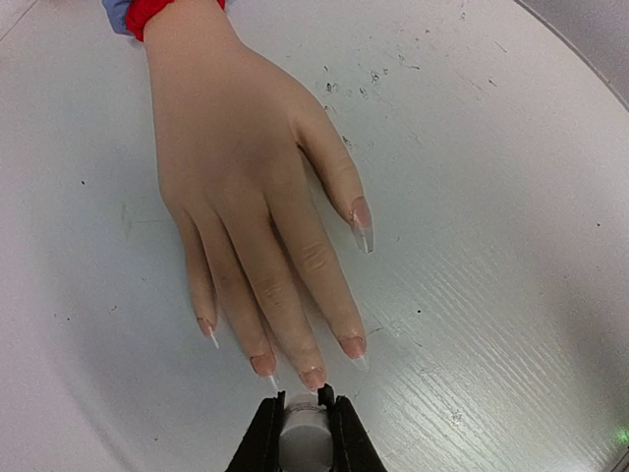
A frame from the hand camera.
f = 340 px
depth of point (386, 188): 15.8 cm
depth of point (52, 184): 18.6 cm
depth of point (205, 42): 14.3 cm
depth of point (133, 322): 16.4 cm
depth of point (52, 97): 19.9 cm
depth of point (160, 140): 14.8 cm
